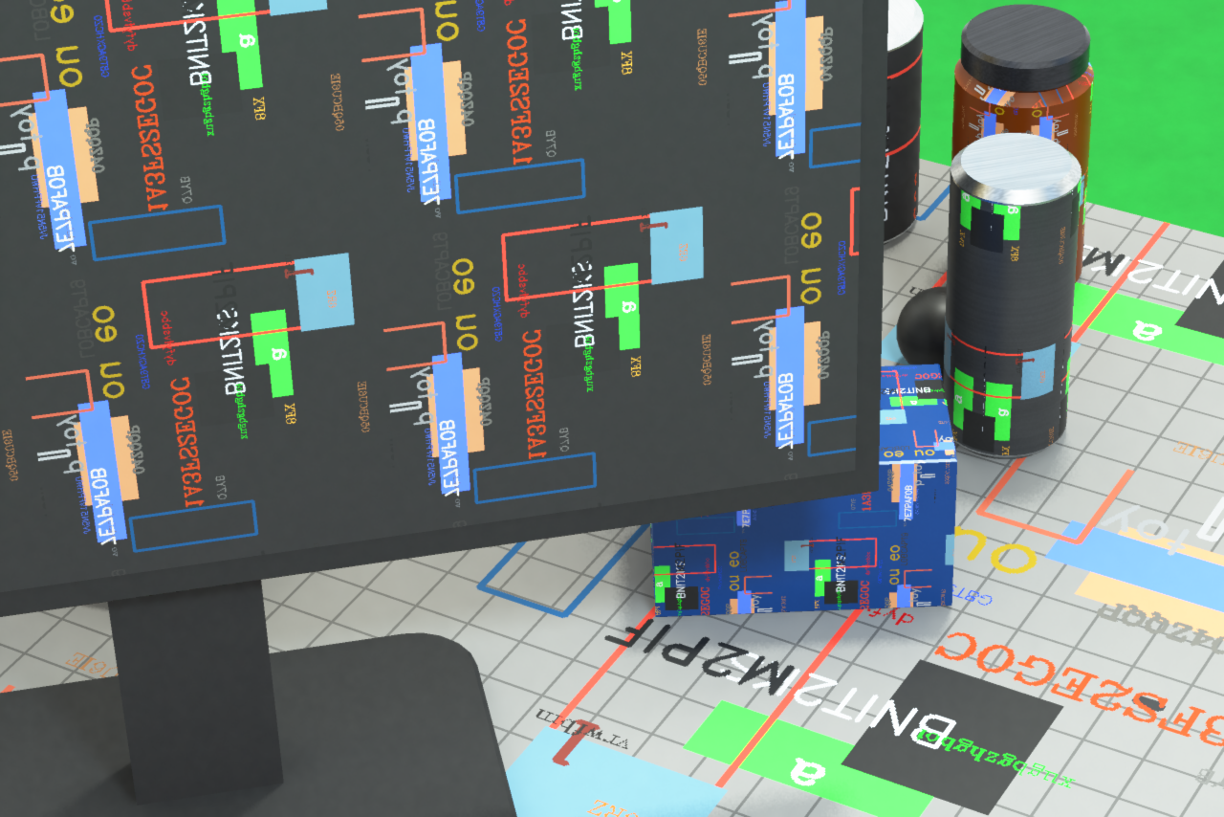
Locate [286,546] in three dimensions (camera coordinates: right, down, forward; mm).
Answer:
(-115, 49, 1212)

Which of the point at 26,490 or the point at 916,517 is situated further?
the point at 916,517

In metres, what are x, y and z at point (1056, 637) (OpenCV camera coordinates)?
(0.176, 0.091, 1.360)

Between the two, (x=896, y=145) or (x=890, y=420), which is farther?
(x=896, y=145)

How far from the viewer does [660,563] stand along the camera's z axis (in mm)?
1360

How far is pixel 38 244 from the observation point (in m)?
1.123

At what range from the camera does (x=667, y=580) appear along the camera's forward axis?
4.480ft

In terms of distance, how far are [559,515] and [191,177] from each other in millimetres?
197

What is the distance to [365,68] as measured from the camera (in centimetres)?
111.0

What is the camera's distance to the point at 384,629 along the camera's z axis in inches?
54.18

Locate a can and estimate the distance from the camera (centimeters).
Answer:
(1010, 294), 140.4 centimeters

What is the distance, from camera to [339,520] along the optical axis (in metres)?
1.211

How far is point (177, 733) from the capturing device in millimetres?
1264

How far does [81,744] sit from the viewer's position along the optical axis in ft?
4.293

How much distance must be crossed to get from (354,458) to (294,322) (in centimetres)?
6.2

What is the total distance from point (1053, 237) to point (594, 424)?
27.1 centimetres

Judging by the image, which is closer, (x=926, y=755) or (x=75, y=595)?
(x=75, y=595)

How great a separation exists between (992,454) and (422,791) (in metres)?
0.313
